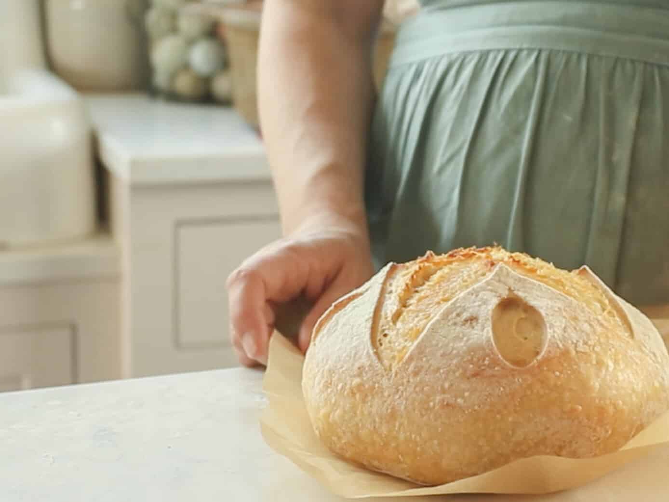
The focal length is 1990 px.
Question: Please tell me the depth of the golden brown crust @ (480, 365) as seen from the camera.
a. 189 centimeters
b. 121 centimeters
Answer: b. 121 centimeters

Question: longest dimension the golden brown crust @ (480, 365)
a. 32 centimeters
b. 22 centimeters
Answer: b. 22 centimeters

